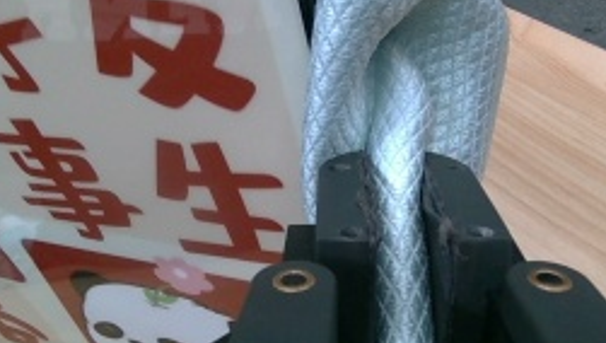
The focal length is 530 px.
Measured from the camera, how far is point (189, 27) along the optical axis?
0.339 ft

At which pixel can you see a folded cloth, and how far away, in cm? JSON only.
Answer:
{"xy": [404, 119], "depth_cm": 9.7}

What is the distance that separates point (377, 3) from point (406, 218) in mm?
36

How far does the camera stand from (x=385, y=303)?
0.084 meters

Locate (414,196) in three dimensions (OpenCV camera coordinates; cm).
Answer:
(2.0, 0.4, 9.2)

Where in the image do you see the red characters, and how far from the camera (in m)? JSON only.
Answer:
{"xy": [114, 47], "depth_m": 0.114}

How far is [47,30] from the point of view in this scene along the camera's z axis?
0.117 metres

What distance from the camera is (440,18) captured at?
0.093 meters

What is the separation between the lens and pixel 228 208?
0.137 metres

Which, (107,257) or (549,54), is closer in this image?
(107,257)

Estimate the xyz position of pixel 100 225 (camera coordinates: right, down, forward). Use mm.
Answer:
(-62, 17, 168)

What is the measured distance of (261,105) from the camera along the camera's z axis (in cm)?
9.4

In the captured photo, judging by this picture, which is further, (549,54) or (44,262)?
(549,54)

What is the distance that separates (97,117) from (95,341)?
147mm

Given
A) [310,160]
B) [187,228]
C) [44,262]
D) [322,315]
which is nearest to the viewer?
[322,315]

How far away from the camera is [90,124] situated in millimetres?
135

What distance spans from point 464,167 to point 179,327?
0.142 metres

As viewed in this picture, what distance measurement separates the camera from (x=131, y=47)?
0.367 feet
